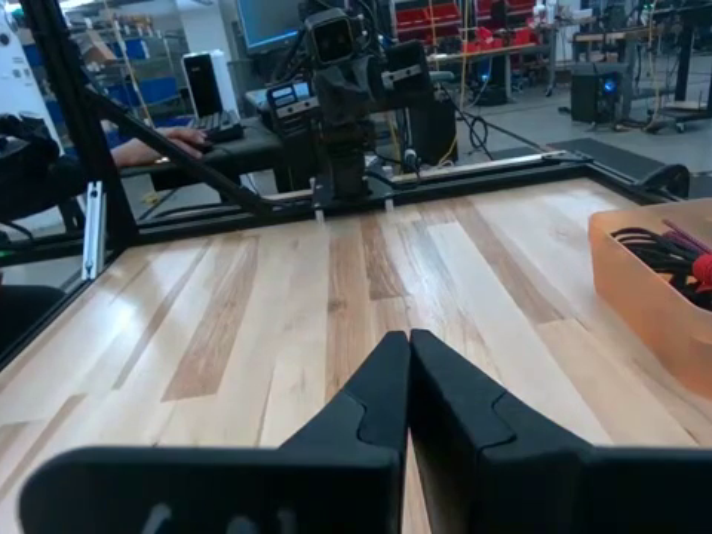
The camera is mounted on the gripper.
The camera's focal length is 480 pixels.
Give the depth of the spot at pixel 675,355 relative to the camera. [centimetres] 31 centimetres
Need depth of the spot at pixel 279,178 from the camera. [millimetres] 1082 millimetres
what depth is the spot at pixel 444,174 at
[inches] 31 inches
